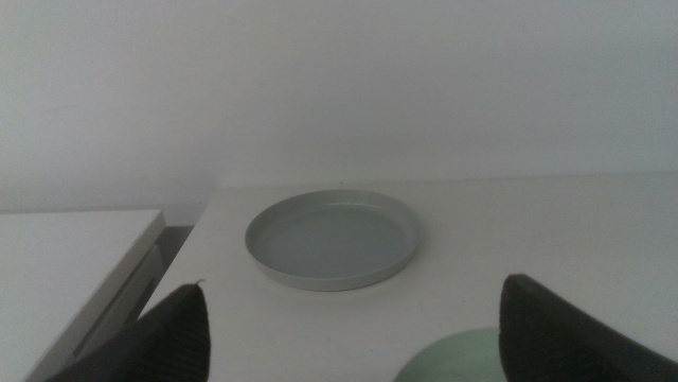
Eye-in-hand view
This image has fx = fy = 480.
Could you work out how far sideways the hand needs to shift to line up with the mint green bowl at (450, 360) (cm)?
right by 7.8 cm
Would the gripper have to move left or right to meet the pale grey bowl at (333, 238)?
left
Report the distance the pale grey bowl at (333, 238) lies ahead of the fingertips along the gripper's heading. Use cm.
37.1 cm
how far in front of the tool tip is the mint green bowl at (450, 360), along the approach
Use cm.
18.4 cm
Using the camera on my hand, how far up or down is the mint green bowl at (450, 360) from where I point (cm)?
down by 17.8 cm
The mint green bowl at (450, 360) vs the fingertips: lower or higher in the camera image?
lower
